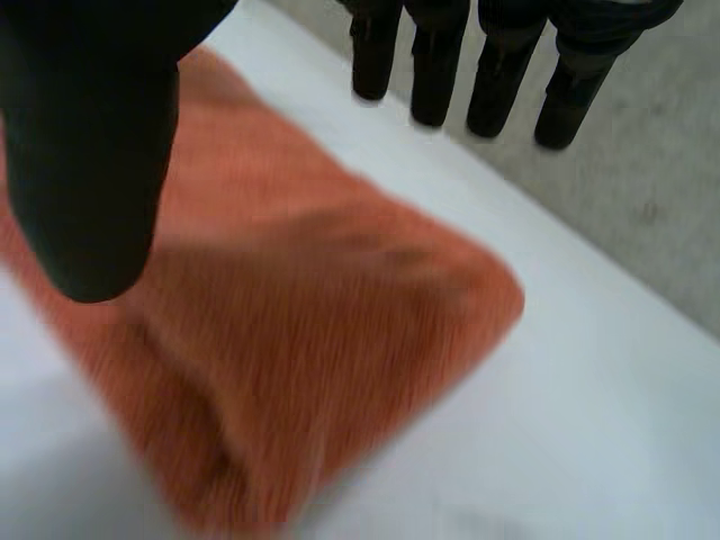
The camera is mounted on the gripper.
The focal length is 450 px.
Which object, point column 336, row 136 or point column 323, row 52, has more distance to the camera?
point column 323, row 52
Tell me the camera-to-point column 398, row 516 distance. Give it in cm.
15 centimetres
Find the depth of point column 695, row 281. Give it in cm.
53 centimetres
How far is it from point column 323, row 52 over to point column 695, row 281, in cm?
61 centimetres
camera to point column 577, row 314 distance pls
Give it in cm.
36 centimetres
